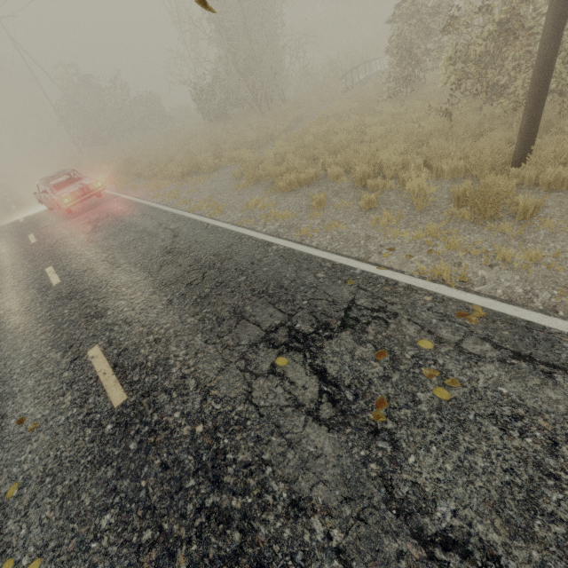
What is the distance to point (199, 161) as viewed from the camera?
40.9 ft

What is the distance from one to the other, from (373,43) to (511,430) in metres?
32.7

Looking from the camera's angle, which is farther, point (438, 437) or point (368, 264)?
point (368, 264)

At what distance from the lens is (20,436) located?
11.8 ft

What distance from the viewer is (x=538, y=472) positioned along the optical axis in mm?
2051

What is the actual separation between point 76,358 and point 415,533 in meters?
4.87

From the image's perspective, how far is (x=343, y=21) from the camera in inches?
1288

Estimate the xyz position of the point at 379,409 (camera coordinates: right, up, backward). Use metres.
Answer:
(0.89, -1.17, -2.65)

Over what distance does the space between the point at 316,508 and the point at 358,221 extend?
4817 millimetres

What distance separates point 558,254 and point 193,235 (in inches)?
263

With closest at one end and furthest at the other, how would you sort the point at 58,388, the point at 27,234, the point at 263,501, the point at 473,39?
1. the point at 263,501
2. the point at 58,388
3. the point at 473,39
4. the point at 27,234

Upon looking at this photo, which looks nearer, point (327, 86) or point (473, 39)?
point (473, 39)

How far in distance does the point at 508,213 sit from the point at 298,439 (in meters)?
4.85

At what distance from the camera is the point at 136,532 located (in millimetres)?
2436

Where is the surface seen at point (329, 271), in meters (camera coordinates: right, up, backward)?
(0.73, 0.20, -4.52)

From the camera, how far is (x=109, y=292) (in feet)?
19.0

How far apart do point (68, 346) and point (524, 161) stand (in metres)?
8.94

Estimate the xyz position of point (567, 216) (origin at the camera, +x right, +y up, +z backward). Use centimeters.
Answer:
(423, 100, -423)

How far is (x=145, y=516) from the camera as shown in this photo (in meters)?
2.50

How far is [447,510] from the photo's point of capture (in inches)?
79.2

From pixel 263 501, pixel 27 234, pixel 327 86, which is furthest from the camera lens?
pixel 327 86

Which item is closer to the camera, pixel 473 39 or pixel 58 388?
pixel 58 388

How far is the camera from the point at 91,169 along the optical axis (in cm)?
2219
